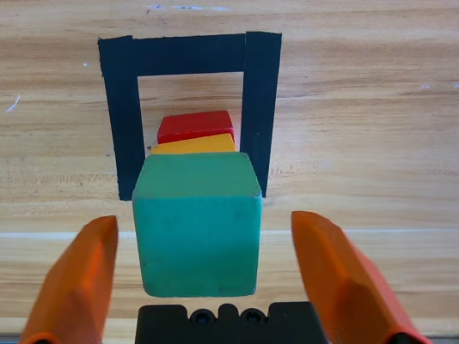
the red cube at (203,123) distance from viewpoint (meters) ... 0.183
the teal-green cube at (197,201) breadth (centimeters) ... 3.9
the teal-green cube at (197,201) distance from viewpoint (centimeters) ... 10.2
